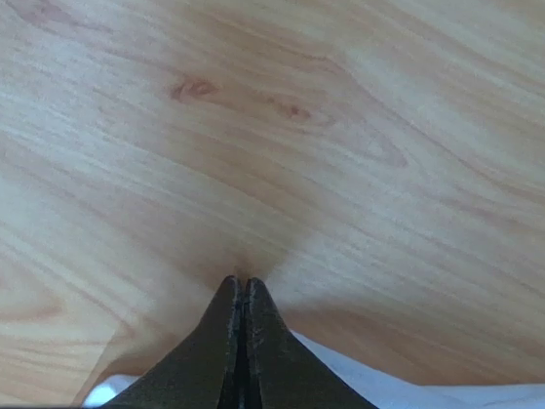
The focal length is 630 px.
Depth of the spot at pixel (498,92) from the viewer?
13.4 cm

Estimate how far from the lens the spot at pixel (408,34) is.
12.8 cm

Please compare the spot at pixel (418,405) and the spot at pixel (154,120) and say which is nearer to the camera.
the spot at pixel (154,120)

Find the depth of the spot at pixel (119,357).
15.9 cm

30 cm — is the spot at pixel (525,273) closer than that to the camera? (Y/N)
Y

the depth at the spot at pixel (238,223)?
14.4 cm

how far apart the spot at pixel (408,34) and the spot at pixel (119,357)
10.3 cm

